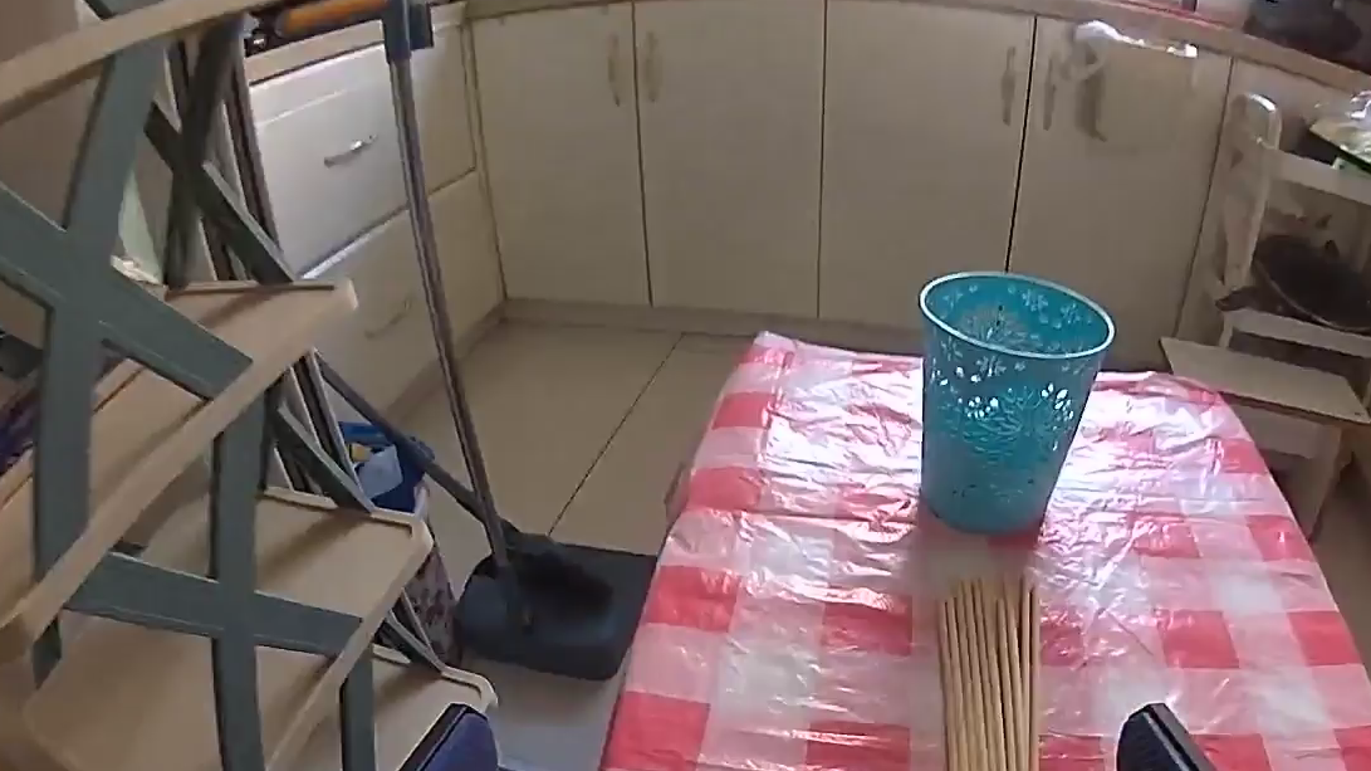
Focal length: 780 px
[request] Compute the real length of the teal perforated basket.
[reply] 19.2 cm
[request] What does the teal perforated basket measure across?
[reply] 11.0 cm
